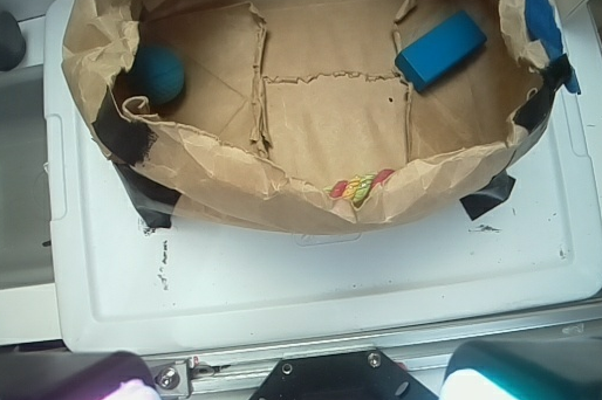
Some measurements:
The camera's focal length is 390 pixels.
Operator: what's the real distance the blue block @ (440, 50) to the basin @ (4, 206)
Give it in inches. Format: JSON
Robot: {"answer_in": 14.8}
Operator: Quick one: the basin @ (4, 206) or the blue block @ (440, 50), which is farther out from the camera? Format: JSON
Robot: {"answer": "basin"}
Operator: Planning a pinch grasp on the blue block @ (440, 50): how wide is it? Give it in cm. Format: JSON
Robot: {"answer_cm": 3.2}
